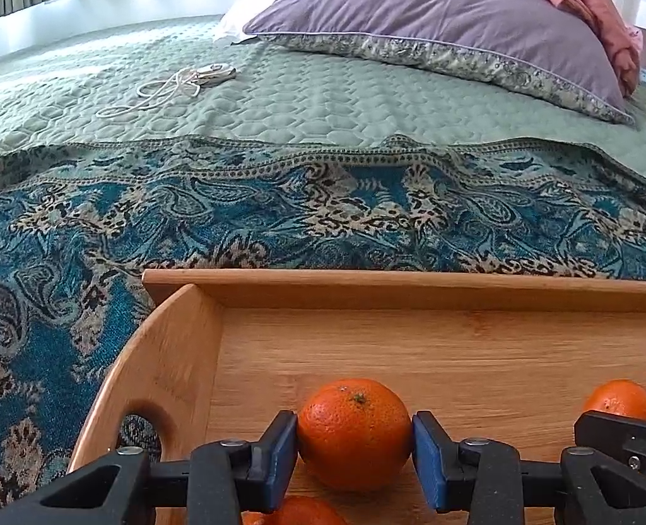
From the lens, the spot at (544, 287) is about 22.6 cm away.
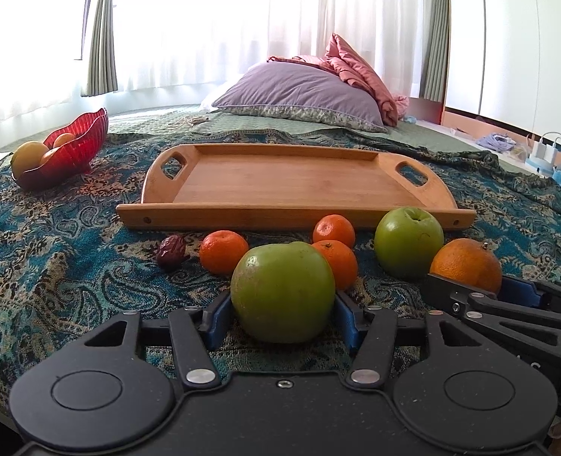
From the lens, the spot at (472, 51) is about 106.4 cm away.
